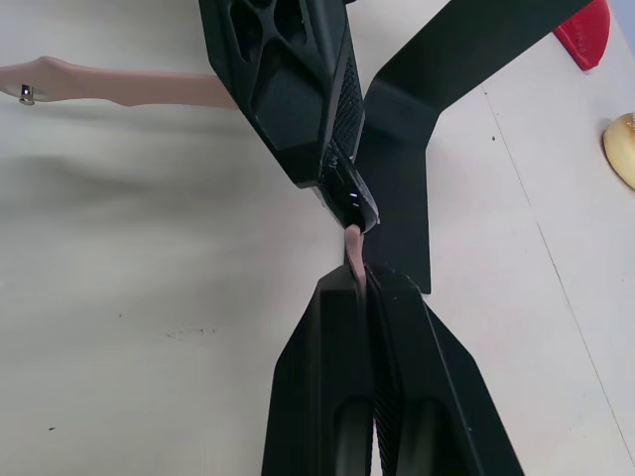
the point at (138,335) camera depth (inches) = 5.2
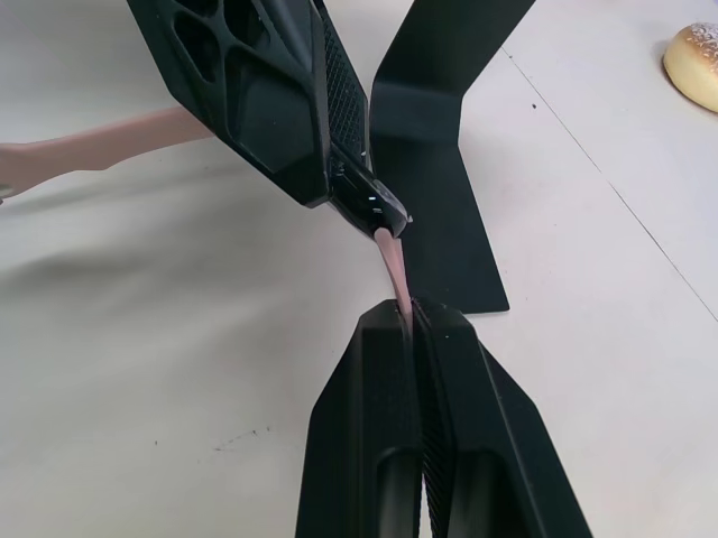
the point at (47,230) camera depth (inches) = 5.6
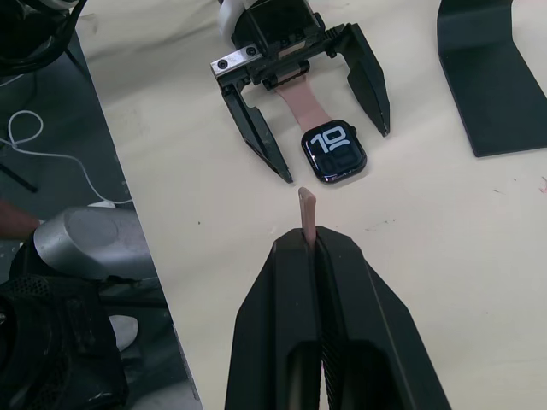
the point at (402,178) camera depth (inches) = 8.1
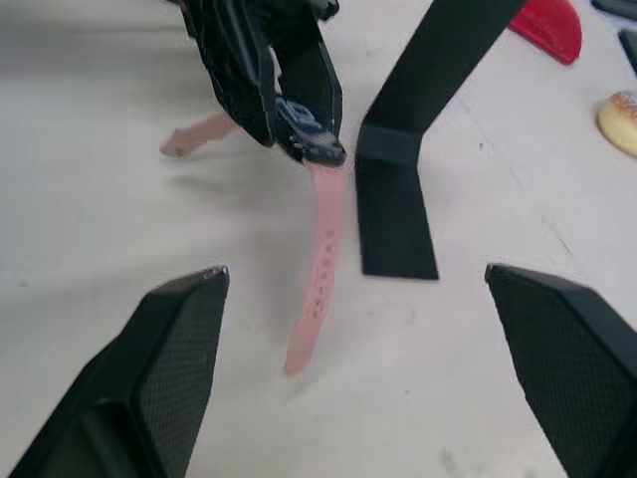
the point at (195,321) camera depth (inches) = 3.1
